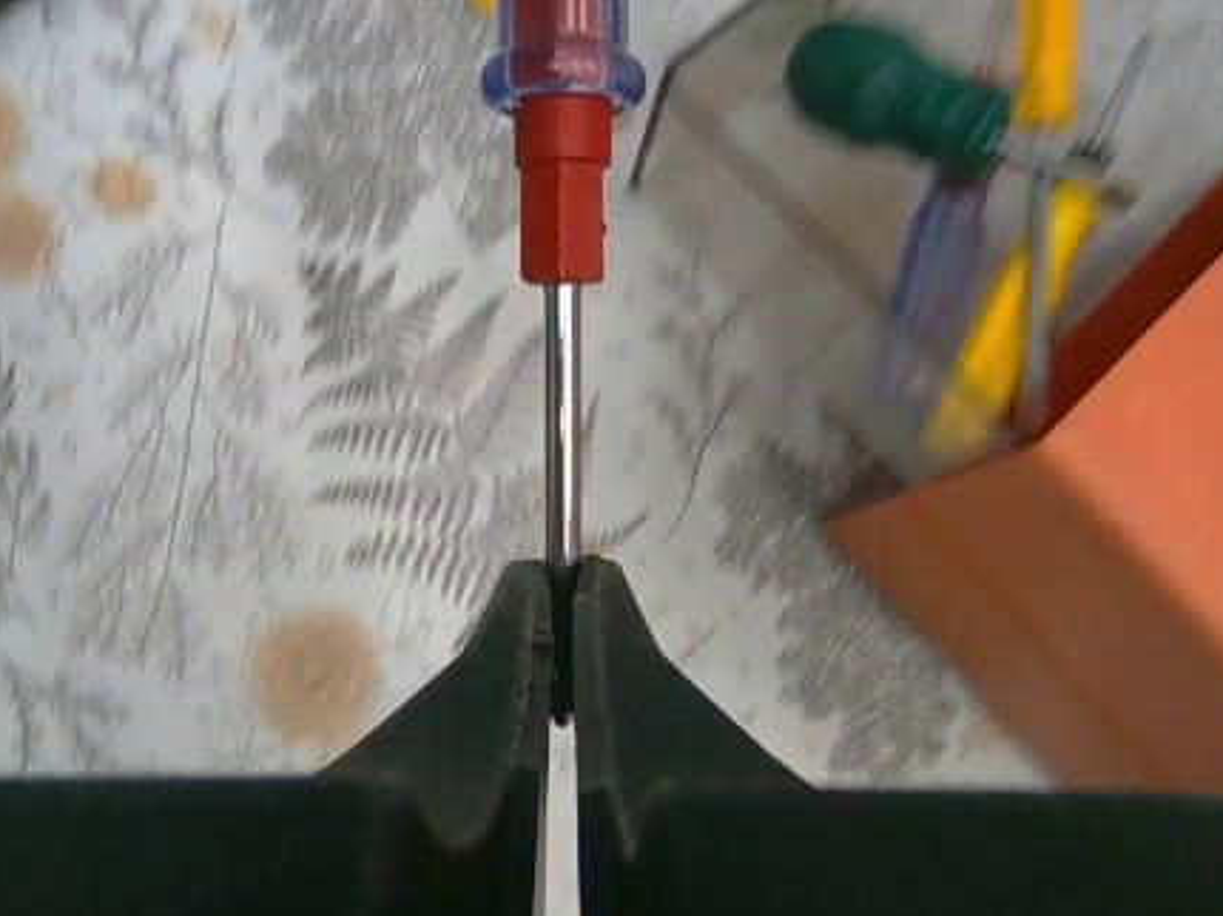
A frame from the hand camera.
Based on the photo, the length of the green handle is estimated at 59 millimetres.
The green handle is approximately 26 millimetres in width.
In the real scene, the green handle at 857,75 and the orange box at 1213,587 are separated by 152 millimetres, point to point.
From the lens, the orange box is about 235 millimetres away.
